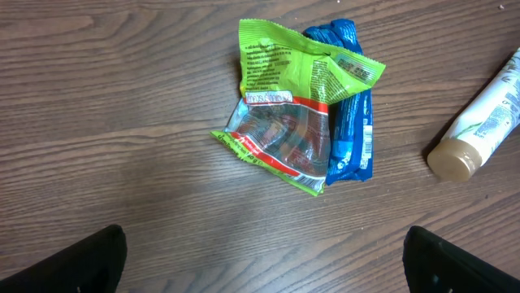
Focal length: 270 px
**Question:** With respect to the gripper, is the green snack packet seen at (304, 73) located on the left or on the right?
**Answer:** Right.

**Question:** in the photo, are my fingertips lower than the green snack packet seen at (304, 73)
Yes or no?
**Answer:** Yes.

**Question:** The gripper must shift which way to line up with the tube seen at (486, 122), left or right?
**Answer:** Right.

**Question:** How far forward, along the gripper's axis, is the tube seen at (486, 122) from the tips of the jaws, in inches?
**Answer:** 9 in.

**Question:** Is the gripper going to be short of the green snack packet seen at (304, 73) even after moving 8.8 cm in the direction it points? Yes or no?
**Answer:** Yes.

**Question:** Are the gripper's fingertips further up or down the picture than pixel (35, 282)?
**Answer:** Up.

